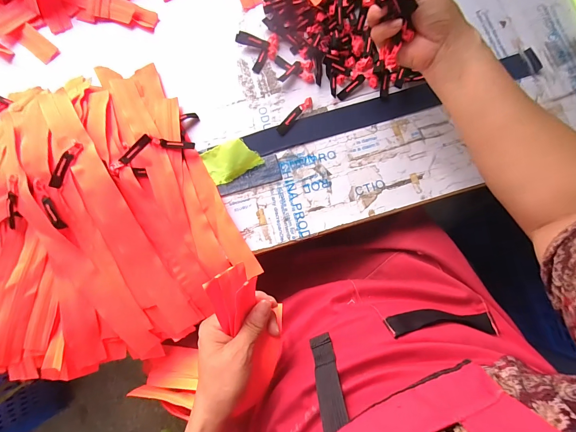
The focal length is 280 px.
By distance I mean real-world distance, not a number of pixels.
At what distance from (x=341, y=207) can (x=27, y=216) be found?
15.46 inches

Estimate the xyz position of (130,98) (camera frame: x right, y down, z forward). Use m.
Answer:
(-0.224, -0.167, 0.403)

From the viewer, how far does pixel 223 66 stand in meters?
0.44

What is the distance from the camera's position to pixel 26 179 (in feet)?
1.11

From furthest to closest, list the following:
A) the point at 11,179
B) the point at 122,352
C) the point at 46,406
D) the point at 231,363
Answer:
the point at 46,406, the point at 122,352, the point at 11,179, the point at 231,363

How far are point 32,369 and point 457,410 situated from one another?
48.7 cm

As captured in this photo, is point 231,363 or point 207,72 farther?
point 207,72

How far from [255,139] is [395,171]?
204mm

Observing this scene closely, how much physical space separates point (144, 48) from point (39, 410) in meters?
1.18

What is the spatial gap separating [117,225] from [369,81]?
395 millimetres

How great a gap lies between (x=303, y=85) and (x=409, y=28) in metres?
0.16

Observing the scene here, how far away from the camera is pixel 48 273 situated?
353 millimetres

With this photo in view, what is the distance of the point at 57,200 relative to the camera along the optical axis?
0.34m

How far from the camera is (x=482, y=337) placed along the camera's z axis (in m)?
0.32

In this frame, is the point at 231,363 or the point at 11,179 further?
the point at 11,179

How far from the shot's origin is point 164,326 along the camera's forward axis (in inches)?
14.75

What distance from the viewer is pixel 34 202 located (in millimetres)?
340

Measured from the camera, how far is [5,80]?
44.5 centimetres

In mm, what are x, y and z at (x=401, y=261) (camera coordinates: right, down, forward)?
(160, 65, 404)

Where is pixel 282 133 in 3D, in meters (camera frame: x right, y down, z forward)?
(-0.009, -0.121, 0.415)

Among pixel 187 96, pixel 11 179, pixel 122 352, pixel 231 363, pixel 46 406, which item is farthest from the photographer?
pixel 46 406

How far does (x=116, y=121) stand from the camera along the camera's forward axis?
37.8cm

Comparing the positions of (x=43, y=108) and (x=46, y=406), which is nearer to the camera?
(x=43, y=108)
